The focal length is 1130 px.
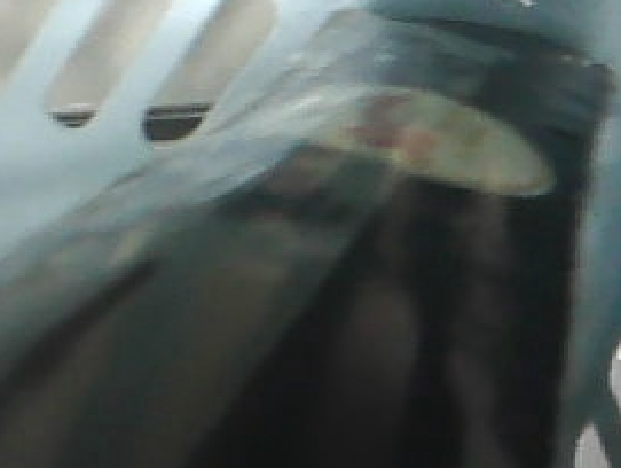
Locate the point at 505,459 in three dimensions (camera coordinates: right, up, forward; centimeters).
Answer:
(1.1, -1.3, 6.7)

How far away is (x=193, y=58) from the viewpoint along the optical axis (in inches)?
8.03

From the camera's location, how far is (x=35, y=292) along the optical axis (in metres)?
0.07

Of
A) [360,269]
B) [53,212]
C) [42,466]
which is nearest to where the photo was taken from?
[42,466]

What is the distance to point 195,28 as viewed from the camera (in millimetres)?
202

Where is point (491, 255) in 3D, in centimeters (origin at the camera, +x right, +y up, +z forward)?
(1.4, -0.2, 9.0)

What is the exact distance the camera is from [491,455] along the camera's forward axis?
0.220 ft

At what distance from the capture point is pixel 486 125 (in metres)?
0.12

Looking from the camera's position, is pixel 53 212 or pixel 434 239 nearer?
pixel 434 239

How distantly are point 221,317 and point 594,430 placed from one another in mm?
132

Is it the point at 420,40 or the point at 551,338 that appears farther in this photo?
the point at 420,40

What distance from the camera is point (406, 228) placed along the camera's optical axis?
9.0 cm

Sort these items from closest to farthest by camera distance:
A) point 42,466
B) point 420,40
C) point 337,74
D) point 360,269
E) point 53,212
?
1. point 42,466
2. point 360,269
3. point 337,74
4. point 420,40
5. point 53,212

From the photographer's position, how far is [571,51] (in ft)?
0.59

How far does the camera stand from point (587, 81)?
6.38 inches

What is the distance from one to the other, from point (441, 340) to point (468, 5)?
11.7cm

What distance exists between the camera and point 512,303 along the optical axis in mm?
84

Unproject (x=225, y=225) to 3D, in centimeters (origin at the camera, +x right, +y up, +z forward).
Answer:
(-0.6, 0.1, 8.6)

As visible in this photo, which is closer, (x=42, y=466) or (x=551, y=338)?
(x=42, y=466)

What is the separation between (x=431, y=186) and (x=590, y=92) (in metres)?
0.07

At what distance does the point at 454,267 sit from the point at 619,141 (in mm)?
113
